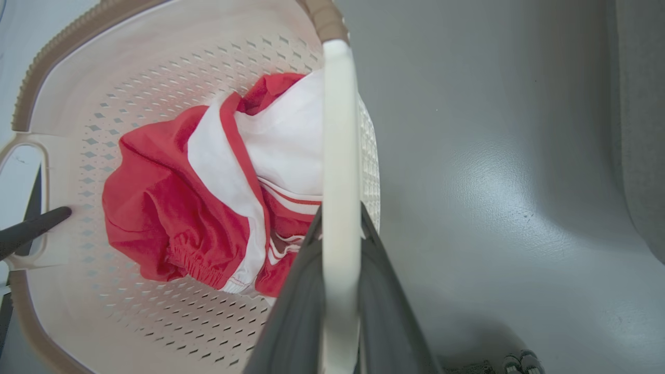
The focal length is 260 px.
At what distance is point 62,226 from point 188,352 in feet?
0.513

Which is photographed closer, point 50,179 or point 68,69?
point 68,69

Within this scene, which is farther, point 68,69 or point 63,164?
point 63,164

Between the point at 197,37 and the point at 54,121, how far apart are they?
14.3 centimetres

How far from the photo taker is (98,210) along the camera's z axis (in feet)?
0.727

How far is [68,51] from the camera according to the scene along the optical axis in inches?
5.79

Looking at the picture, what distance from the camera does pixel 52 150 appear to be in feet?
0.642

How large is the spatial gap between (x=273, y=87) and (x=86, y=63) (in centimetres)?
12.4

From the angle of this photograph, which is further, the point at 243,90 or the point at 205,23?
the point at 243,90

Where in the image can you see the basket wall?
(155, 68)

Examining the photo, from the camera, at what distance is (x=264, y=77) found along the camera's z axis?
18.6 centimetres

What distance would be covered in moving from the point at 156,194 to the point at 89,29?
0.365 feet

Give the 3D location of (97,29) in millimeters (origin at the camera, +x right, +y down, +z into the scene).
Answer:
(-137, -91, 140)

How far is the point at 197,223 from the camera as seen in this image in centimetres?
20.4

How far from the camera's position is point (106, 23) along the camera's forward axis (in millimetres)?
137

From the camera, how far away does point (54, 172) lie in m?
0.201

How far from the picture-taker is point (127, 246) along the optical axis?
0.691 ft

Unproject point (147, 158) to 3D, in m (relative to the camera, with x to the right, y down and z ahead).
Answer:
(-0.149, -0.022, 0.200)
